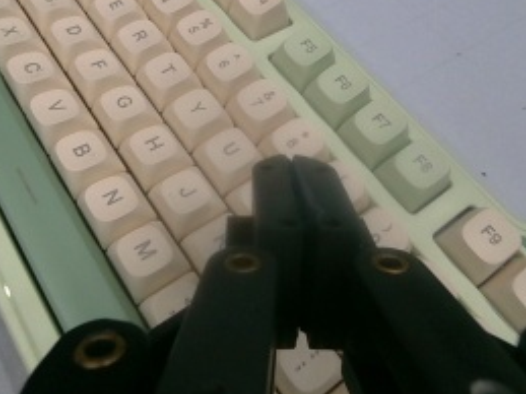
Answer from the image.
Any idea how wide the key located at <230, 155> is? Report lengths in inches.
0.7 inches
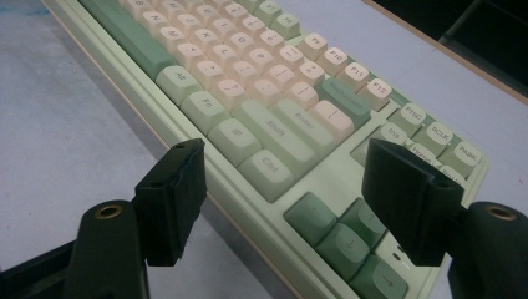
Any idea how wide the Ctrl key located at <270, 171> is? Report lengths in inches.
0.9 inches
